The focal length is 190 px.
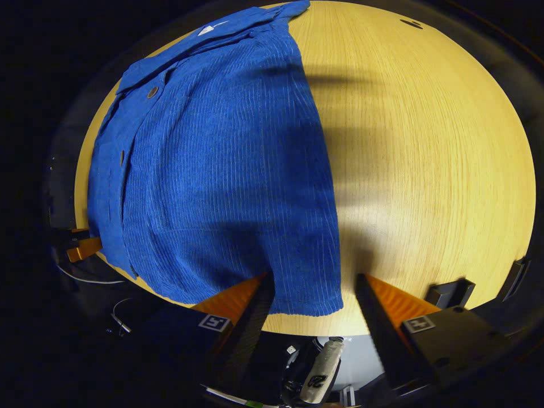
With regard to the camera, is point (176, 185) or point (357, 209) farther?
point (176, 185)

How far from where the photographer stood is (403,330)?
47mm

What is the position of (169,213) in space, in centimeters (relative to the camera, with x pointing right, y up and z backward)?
(-10.1, -0.9, -15.6)

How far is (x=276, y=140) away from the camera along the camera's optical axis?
0.418ft

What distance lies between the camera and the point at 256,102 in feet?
0.423

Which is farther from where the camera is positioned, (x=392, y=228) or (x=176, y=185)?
(x=176, y=185)

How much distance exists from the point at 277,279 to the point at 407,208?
0.393ft

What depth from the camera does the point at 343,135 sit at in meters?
0.123

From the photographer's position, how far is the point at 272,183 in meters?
0.128

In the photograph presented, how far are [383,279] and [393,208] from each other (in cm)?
6.9

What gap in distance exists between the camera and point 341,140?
0.124 m

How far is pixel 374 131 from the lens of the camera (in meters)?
0.116

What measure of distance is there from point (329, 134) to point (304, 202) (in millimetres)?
65

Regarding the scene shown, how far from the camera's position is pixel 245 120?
0.433ft

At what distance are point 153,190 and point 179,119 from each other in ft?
0.268

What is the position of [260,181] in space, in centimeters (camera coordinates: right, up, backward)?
(-0.8, 1.8, -12.9)

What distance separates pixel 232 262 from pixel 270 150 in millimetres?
103

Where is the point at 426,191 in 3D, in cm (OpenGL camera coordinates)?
(12.1, 1.3, -10.5)

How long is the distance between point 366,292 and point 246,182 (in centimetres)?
12.5

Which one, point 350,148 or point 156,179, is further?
point 156,179

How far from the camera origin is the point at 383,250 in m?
0.117
